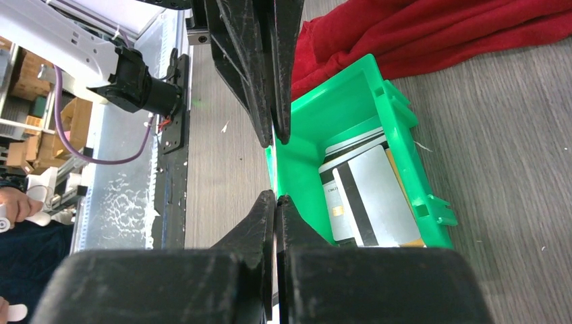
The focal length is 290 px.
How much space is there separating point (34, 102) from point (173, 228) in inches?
154.71

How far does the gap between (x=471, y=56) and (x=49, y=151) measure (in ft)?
12.70

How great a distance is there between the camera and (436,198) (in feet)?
0.59

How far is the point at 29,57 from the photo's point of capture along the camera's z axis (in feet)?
10.30

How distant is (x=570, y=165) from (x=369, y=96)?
0.478ft

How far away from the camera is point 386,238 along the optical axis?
239 millimetres

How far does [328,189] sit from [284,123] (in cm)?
13.5

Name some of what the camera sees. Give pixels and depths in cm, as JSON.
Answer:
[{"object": "bin", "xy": [351, 94], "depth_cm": 25.1}]

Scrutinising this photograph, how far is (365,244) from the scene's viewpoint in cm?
25.0

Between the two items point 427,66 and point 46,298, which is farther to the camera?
point 427,66

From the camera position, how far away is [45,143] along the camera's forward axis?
3.12 meters

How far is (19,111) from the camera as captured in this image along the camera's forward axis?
3.17 m

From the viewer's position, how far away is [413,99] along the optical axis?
0.893ft

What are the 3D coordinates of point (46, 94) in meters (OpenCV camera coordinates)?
(-2.702, -0.817, 3.298)

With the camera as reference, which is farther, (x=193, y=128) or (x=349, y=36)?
(x=193, y=128)

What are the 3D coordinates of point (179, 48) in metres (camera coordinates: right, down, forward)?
(-0.218, -0.249, 0.615)

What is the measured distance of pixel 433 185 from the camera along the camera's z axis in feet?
0.81

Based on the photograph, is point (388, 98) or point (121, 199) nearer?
point (388, 98)
